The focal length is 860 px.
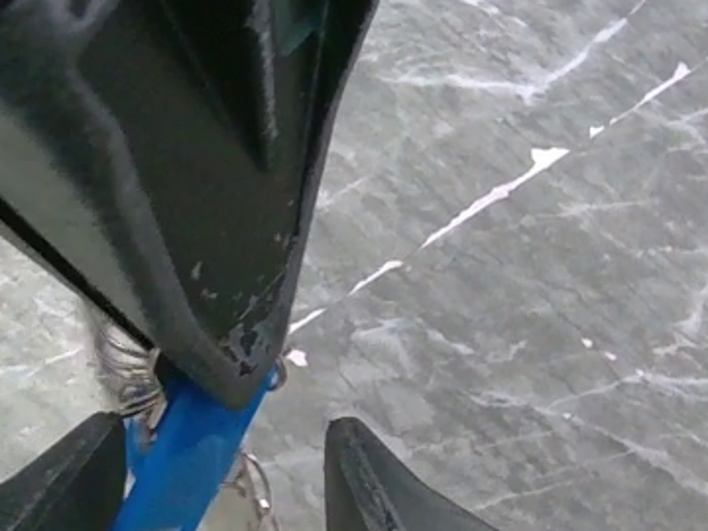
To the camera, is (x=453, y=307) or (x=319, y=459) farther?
(x=453, y=307)

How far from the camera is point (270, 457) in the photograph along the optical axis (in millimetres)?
271

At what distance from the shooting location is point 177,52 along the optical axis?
7.7cm

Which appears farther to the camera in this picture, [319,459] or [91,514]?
[319,459]

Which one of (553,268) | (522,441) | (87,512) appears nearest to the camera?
(87,512)

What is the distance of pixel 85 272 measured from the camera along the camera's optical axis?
0.083m

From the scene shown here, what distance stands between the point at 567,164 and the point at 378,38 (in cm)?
10.1

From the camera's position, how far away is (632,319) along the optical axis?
1.178 ft

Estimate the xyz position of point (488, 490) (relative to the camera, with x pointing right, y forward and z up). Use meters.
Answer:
(0.045, 0.293, -0.077)

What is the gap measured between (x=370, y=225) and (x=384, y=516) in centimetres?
24.6

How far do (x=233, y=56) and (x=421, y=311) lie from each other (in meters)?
0.250

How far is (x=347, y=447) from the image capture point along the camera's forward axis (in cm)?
12.3

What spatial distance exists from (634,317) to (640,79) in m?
0.145

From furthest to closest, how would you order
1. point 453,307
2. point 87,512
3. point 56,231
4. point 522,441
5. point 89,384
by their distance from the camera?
point 453,307 → point 522,441 → point 89,384 → point 87,512 → point 56,231

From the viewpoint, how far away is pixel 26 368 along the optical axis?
25.6 centimetres

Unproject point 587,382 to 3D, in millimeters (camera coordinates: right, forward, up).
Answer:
(88, 334, -45)

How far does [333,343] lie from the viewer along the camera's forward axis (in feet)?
0.992

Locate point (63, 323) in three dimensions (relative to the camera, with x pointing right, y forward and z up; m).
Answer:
(-0.095, 0.269, -0.019)

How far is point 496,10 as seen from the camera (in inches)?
17.17

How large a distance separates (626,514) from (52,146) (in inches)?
11.65

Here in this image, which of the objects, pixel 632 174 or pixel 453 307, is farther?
pixel 632 174

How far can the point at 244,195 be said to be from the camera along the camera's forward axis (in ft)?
0.317
